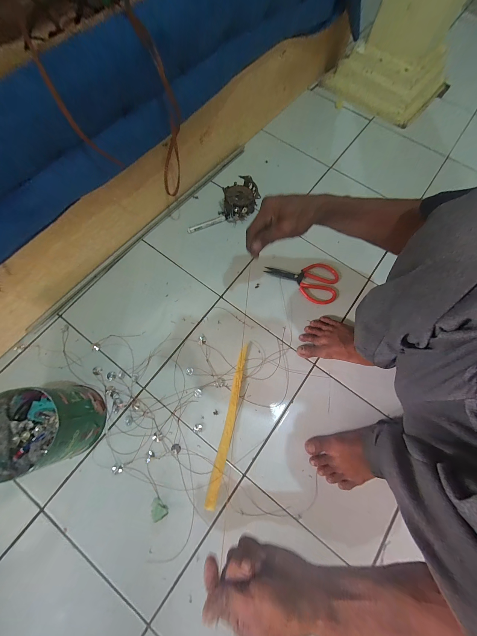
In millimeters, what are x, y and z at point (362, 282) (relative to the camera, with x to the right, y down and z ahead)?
(343, -98, 625)

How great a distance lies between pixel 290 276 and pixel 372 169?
0.662m

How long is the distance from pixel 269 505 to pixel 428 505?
33.7cm

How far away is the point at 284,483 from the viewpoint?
1.614 ft

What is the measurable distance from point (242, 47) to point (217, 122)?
0.238 metres

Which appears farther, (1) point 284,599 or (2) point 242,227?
(2) point 242,227

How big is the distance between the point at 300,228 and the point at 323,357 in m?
0.332

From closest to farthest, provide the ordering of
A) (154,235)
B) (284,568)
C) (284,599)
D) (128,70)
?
(284,599) → (284,568) → (128,70) → (154,235)

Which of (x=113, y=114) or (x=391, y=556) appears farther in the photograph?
(x=391, y=556)

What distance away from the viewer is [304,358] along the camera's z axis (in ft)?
1.861

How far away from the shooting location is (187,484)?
0.482 meters

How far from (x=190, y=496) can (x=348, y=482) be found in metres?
0.333

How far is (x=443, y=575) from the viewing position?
0.637 ft

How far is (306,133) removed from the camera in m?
0.880

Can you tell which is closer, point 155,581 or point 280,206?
point 280,206

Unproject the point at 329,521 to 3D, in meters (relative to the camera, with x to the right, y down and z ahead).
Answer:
(0.188, 0.421, 0.469)

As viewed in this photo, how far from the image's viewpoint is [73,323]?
0.584 m

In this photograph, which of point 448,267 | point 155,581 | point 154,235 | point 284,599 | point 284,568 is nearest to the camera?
point 448,267

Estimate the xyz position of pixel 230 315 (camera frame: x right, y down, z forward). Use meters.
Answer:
(-0.021, -0.005, 0.600)

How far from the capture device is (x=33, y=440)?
458 mm

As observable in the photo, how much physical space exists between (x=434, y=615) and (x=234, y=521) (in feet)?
1.070

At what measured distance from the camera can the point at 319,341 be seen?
1.831ft

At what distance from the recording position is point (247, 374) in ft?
1.815
